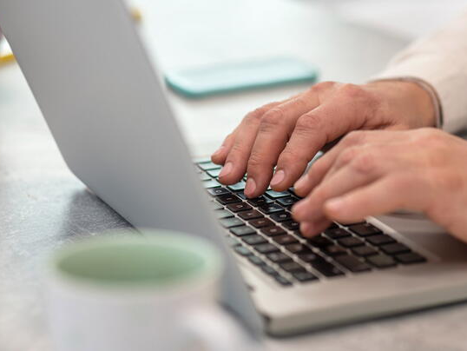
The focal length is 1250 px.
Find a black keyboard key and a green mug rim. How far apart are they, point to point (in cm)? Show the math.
Black keyboard key: at (351, 263), depth ≈ 73.7 cm
Green mug rim: at (147, 239), depth ≈ 61.0 cm
Difference across the image ≈ 11.1 cm
Depth difference = 73.7 - 61.0 = 12.7 cm
Total distance = sqrt(difference across the image^2 + depth difference^2) = sqrt(11.1^2 + 12.7^2) = 16.9 cm
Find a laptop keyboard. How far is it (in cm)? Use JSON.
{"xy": [287, 243], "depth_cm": 76.0}
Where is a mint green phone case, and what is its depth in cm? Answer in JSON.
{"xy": [240, 76], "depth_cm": 123.7}
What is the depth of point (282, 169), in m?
0.850
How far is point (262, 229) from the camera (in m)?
0.785
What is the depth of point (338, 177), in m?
0.749
